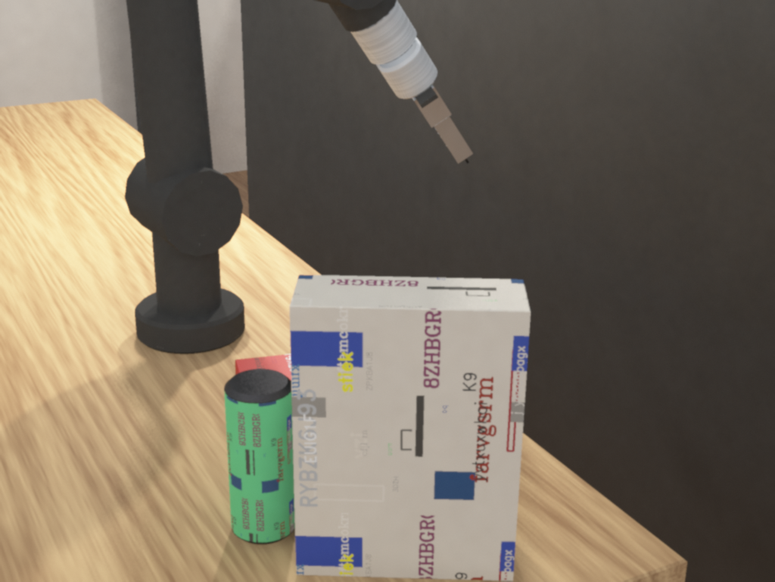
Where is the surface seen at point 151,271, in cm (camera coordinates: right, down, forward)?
(-30.7, -2.5, 142.1)

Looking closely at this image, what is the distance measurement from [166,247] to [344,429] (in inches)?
18.25

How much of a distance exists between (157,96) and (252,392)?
0.414 m

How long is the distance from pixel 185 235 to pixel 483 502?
1.612 ft

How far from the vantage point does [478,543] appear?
0.819 metres

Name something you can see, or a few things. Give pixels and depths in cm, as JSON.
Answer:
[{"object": "can", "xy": [260, 455], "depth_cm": 83.6}]

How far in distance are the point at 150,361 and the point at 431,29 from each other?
32.15 inches

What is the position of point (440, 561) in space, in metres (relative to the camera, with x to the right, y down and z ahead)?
(0.040, 0.205, 0.826)

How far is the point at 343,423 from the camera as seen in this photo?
784mm

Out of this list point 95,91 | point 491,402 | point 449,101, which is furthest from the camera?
point 95,91

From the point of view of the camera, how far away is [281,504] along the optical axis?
859 millimetres

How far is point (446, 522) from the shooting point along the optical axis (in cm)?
81.2

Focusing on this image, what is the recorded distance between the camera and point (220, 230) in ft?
3.830

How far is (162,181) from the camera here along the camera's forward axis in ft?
3.742

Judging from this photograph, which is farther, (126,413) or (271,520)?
(126,413)

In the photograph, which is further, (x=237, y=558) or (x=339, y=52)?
(x=339, y=52)

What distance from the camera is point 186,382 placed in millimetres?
1132

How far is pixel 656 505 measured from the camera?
1.437 meters
